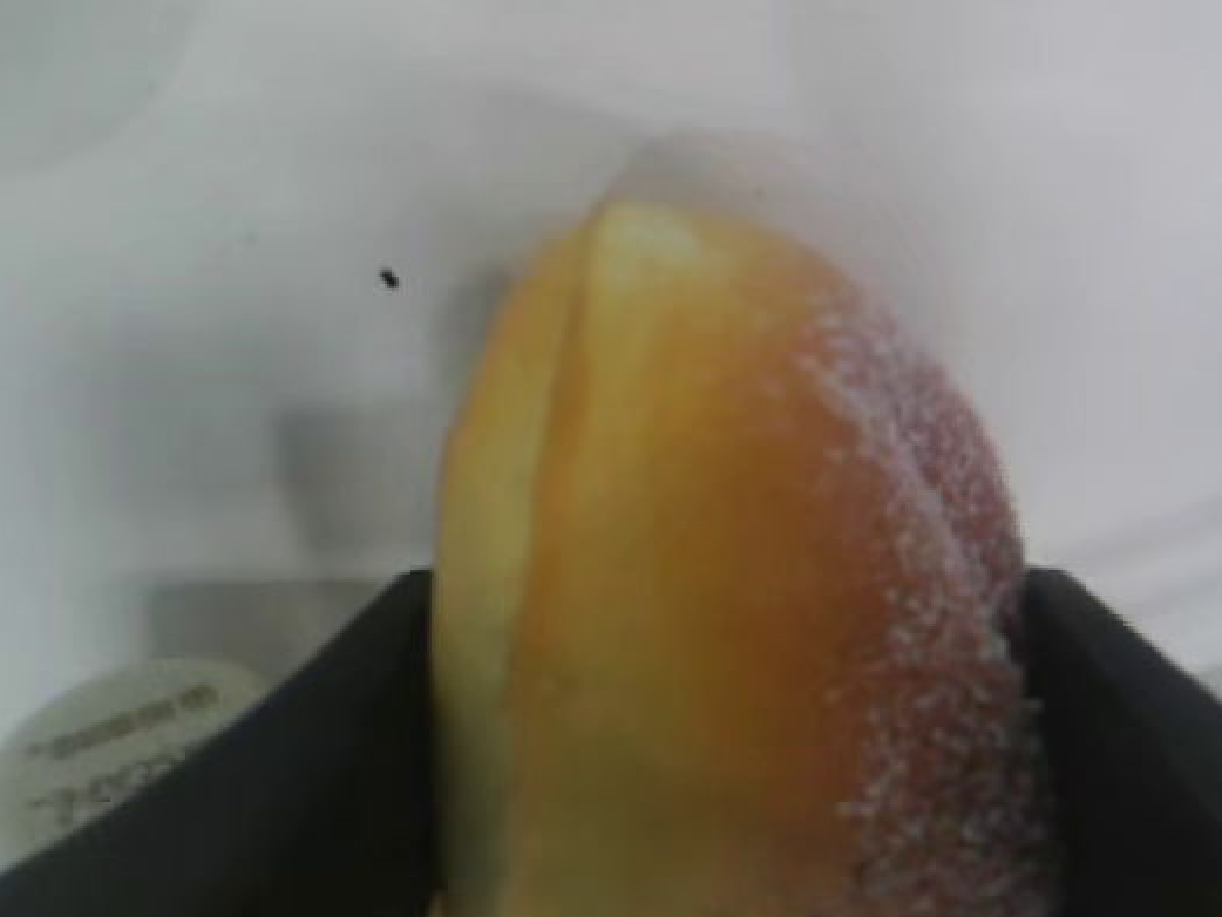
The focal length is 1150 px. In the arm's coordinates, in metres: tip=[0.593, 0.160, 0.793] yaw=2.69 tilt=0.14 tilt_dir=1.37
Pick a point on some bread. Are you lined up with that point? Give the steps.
Bread: pixel (732, 625)
Where the gripper would land: (725, 501)
Gap right in the picture ≈ -0.001 m
Gap up in the picture ≈ 0.028 m, after correcting for the viewing angle (in raw pixels, the point is below the landing spot)
Picture right, in the arm's axes = (cos(yaw), sin(yaw)) = (cos(2.69), sin(2.69)) = (-0.900, 0.436)
Picture up, in the arm's axes = (-sin(yaw), cos(yaw)) = (-0.436, -0.900)
Move = gap right * picture right + gap up * picture up = -0.001 * (-0.900, 0.436) + 0.028 * (-0.436, -0.900) = (-0.011, -0.026) m
Goal = tip + move = (0.593, 0.160) + (-0.011, -0.026) = (0.582, 0.134) m
Distance to move = sqrt((-0.011)^2 + (-0.026)^2) = 0.028 m
Lined up (within 0.02 m)? 0.028 >= 0.02, so no
